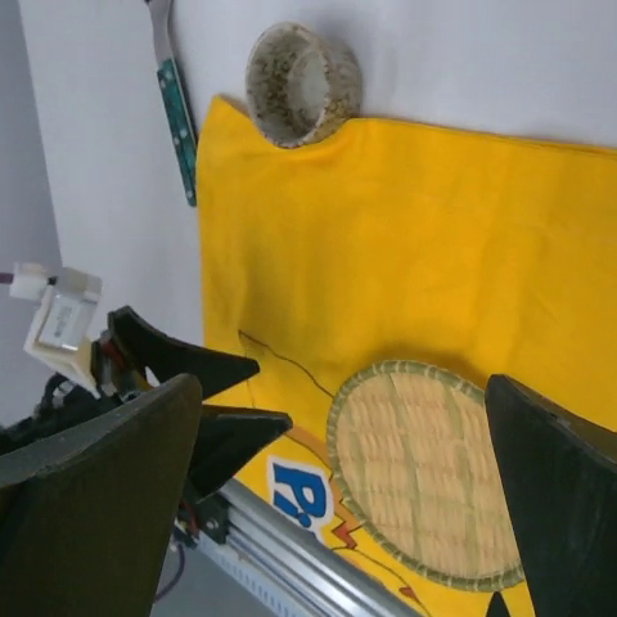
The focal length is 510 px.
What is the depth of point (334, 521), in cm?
46.6
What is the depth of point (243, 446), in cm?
35.0
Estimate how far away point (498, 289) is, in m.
0.301
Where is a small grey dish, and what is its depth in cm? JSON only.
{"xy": [305, 89], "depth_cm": 34.1}
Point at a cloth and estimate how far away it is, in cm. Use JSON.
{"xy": [595, 275], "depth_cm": 26.5}
